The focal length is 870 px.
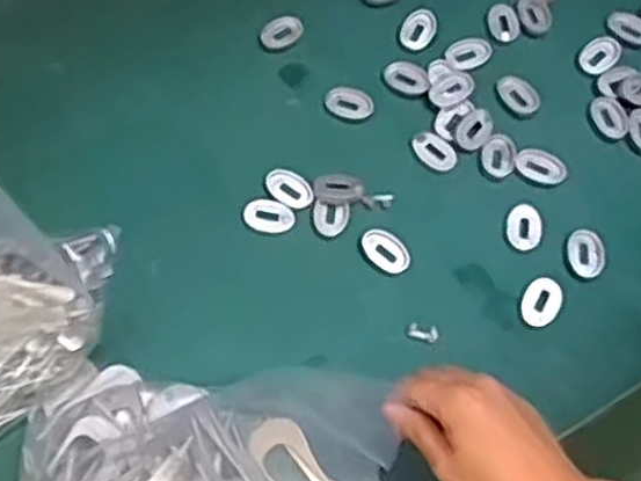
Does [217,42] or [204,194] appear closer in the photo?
[204,194]

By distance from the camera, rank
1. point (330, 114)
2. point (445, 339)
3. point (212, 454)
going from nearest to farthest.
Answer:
point (212, 454), point (445, 339), point (330, 114)

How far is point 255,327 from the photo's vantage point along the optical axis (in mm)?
644

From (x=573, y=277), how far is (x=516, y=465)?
0.246 metres

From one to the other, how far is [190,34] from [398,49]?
0.584 ft

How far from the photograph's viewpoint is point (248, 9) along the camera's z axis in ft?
2.481

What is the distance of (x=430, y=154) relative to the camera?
0.709m

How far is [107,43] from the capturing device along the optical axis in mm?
738

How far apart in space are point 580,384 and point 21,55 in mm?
514

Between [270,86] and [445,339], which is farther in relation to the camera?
[270,86]

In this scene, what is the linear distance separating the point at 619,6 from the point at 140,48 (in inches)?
16.55

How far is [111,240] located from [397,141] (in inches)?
9.47

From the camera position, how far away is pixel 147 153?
0.678 meters

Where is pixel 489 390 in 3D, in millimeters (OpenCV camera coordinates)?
(91, 81, 492)

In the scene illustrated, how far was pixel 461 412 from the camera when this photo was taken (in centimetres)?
47.9

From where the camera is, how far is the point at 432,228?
68.4 cm

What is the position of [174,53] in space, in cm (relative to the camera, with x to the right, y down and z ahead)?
(-12.5, -15.9, 73.3)

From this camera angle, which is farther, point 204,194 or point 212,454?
point 204,194

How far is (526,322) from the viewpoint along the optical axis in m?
0.666

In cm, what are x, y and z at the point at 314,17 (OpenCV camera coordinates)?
(-0.5, -19.2, 75.2)

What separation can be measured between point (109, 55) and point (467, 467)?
17.94 inches

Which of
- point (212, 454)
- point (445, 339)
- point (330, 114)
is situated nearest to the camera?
point (212, 454)

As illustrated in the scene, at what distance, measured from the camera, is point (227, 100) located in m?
0.711
